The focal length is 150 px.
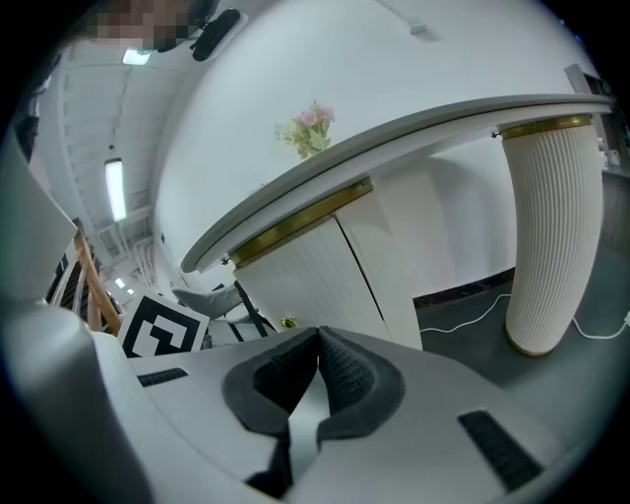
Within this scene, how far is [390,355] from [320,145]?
1.929ft

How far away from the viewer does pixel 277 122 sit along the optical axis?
24.95 inches

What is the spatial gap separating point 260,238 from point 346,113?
2.314ft

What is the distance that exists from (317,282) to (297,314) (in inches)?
2.70

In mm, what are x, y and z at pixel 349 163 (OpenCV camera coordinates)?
(27, -76, 116)

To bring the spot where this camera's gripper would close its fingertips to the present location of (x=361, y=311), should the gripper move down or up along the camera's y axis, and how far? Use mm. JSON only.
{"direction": "down", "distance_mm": 56}

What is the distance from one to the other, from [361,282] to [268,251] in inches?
6.28

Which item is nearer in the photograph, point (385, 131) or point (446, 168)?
point (385, 131)

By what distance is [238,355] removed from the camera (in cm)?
5.7

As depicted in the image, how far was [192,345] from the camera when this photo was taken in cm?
8.2

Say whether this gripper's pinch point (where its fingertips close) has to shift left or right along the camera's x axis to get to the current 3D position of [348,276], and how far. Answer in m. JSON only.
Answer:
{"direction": "right", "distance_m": 0.057}

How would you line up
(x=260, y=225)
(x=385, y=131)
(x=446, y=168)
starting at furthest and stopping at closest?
(x=446, y=168), (x=260, y=225), (x=385, y=131)

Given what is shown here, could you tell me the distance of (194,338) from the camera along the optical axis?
8.6cm

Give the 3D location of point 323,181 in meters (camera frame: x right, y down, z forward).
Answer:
(0.005, -0.061, 0.123)

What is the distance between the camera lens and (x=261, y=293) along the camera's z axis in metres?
0.238

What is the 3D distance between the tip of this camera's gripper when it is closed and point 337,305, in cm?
14.9

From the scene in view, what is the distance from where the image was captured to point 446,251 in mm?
588

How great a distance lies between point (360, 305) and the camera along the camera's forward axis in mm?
253

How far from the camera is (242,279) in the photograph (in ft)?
0.777

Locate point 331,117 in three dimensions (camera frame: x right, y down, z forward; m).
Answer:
(0.045, -0.464, 0.413)

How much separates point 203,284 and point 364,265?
8.921 ft

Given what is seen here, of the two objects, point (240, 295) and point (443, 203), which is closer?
point (443, 203)

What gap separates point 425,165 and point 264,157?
82.0cm

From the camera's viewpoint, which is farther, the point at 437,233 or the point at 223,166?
the point at 223,166

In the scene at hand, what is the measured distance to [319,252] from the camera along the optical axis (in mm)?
221

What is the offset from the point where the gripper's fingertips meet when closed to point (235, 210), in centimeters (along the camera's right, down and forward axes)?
(-6.5, -8.9, 1.2)

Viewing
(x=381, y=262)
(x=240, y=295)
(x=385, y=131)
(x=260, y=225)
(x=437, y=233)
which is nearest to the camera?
(x=385, y=131)
